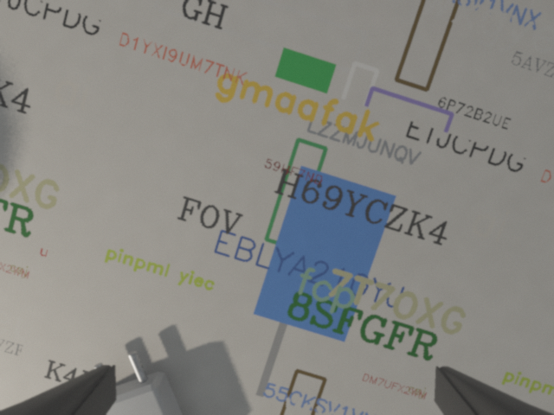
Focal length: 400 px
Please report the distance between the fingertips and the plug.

9.8 centimeters.

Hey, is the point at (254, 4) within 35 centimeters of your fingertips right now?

Yes.

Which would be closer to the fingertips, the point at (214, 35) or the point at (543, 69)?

The point at (214, 35).

